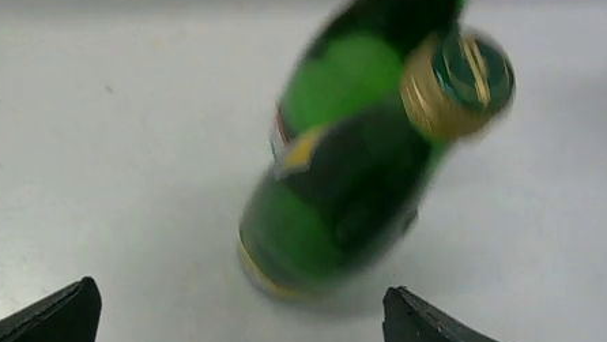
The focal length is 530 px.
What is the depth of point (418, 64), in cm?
14.5
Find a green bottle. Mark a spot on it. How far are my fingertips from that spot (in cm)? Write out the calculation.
Where the fingertips would meet: pixel (239, 297), depth: about 14.9 cm
Green bottle: pixel (334, 203), depth: about 19.3 cm
Ahead = object depth - fingertip depth = 19.3 - 14.9 = 4.4 cm
Right of the fingertips: about 3.3 cm
Down from the fingertips: about -2.9 cm
Straight-line distance = sqrt(ahead^2 + right^2 + down^2) = sqrt(4.4^2 + 3.3^2 + (-2.9)^2) = 6.2 cm
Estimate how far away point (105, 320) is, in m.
0.278
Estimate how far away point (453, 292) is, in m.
0.329
